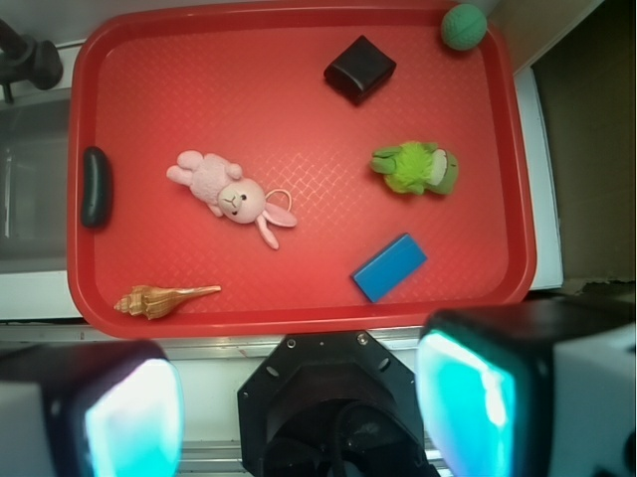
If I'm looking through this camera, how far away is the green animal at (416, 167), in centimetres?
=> 26.5
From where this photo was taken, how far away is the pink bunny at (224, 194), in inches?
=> 10.4
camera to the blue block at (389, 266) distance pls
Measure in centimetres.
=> 28.4
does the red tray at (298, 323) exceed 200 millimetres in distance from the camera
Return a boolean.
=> true
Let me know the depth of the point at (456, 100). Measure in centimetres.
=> 30.5
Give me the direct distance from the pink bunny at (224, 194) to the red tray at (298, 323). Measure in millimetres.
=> 125
